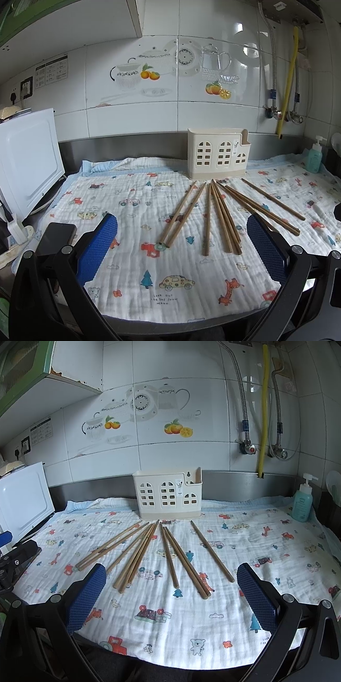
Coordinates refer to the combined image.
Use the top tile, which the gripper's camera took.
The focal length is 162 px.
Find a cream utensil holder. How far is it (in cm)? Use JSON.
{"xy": [218, 157], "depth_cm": 45.3}
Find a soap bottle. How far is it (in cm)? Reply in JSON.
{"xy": [314, 157], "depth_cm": 50.0}
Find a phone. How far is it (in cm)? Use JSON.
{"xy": [55, 237], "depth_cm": 22.8}
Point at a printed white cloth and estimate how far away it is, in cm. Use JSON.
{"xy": [133, 209], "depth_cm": 34.3}
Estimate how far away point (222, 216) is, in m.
0.320
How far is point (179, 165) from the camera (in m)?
0.553
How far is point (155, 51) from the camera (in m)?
0.431
